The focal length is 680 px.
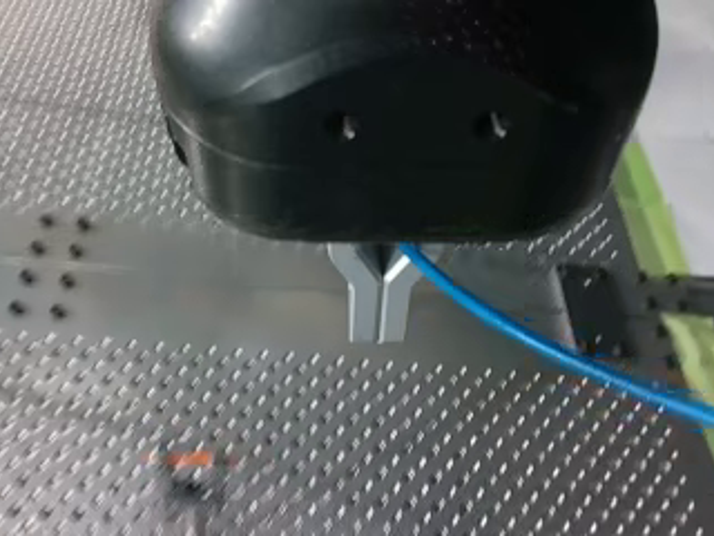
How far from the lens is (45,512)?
0.425 m

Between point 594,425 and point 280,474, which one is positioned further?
point 594,425

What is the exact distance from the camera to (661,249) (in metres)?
0.669

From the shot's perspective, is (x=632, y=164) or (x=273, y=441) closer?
(x=273, y=441)

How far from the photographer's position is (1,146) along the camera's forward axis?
60.9 centimetres

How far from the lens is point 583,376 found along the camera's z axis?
1.846 ft

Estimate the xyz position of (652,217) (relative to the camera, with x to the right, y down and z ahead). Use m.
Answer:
(0.294, -0.050, 0.695)

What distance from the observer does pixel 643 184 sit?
72.5 cm

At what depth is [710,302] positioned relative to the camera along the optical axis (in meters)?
0.634

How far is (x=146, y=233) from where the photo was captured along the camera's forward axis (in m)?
0.576

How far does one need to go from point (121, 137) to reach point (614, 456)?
1.679 ft

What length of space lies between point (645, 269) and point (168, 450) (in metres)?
0.457

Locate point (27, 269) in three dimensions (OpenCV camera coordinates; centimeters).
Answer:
(-26.3, 0.1, 53.2)

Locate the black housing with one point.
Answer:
[404,110]

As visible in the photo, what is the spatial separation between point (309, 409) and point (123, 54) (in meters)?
0.450

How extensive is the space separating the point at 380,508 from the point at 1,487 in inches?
9.88

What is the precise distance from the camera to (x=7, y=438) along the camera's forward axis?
0.450 metres

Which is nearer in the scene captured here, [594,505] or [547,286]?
[594,505]
